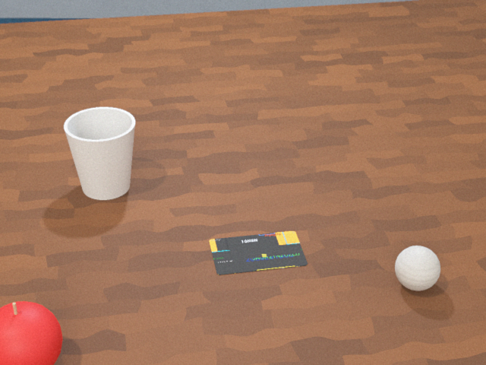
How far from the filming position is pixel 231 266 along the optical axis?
0.727m

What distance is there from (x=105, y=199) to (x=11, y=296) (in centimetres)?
16.3

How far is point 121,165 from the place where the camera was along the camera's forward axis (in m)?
0.799

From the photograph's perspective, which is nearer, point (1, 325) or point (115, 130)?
point (1, 325)

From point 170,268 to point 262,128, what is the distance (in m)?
0.282

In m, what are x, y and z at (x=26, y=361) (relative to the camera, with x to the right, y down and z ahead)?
(-0.160, 0.132, 0.579)

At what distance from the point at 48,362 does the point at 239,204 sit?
0.939ft

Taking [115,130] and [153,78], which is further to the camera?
[153,78]

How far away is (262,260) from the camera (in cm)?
73.5

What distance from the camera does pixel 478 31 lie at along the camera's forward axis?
1210 mm

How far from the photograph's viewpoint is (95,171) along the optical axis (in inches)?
31.19

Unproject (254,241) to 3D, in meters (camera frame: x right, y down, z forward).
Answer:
(0.011, 0.057, 0.759)

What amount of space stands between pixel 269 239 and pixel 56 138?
0.314 m

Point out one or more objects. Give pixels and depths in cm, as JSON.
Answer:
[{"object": "card", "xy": [257, 252], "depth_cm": 74.5}, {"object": "cup", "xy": [103, 156], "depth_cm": 78.0}]

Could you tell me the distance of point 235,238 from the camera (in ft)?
2.504

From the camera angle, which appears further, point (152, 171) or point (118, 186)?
point (152, 171)

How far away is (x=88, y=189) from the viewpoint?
2.670ft

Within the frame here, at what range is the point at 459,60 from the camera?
1.120 metres
